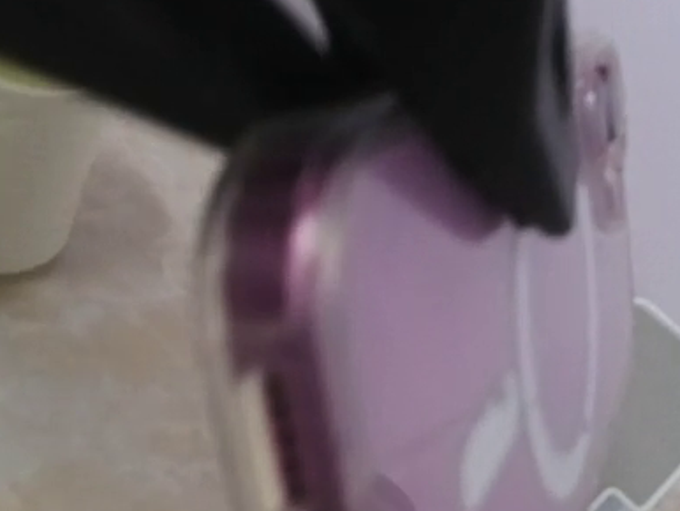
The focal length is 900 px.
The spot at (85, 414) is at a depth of 13 in.
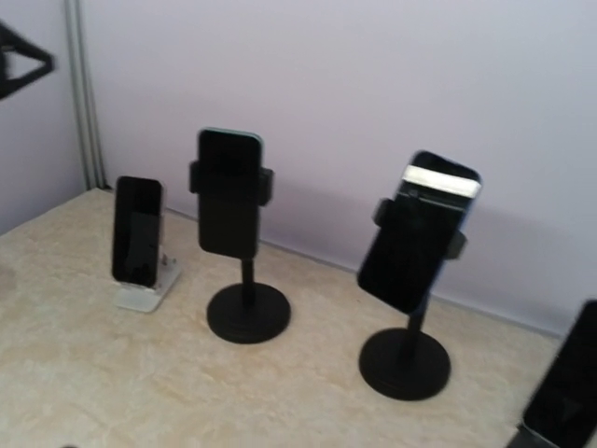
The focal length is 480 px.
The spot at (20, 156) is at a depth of 33 in.
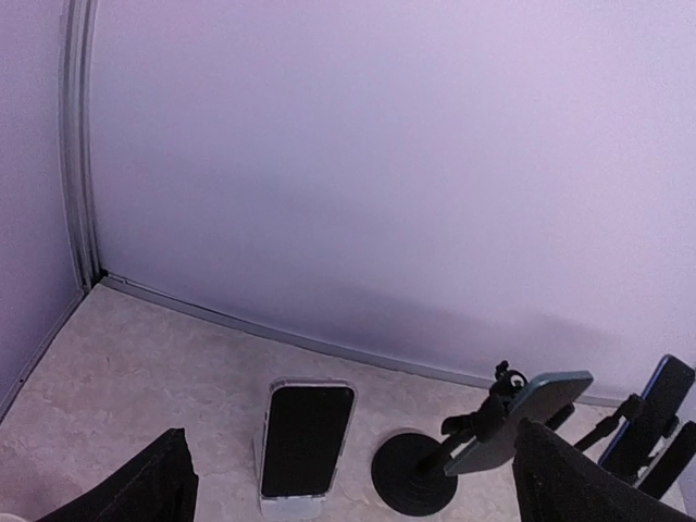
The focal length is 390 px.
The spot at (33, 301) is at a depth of 16 in.
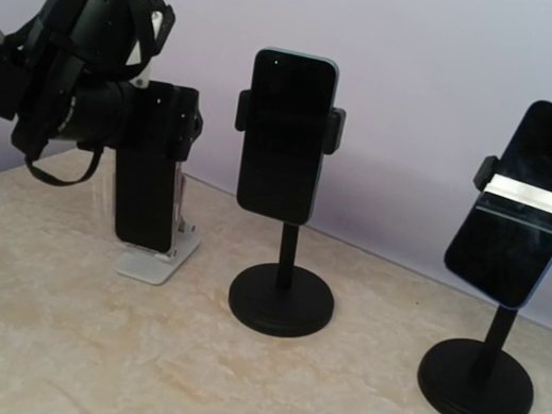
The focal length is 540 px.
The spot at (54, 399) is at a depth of 16 in.
